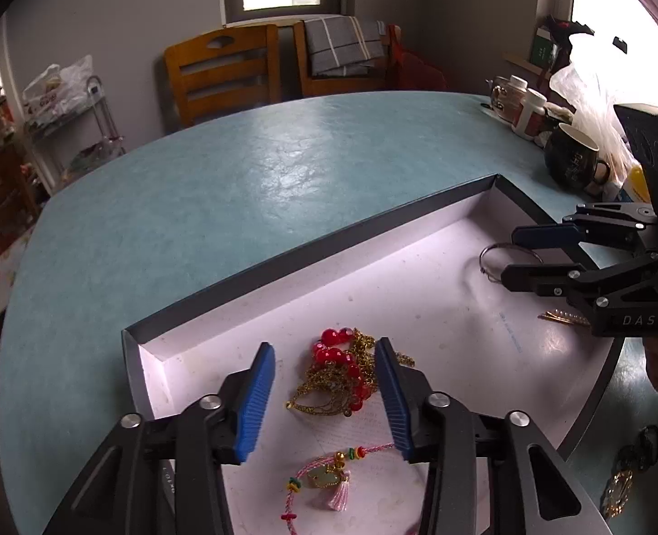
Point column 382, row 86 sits 946 millimeters from the camera.
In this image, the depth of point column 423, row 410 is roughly 71 millimeters.
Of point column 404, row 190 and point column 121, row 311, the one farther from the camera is point column 404, row 190.
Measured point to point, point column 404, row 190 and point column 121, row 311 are 259 millimeters apart.
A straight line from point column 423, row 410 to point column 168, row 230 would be 232 millimeters long.
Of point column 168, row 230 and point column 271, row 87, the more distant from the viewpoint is point column 271, row 87.
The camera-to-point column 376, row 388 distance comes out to 135 millimeters.
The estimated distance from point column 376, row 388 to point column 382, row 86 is 1151 millimeters.
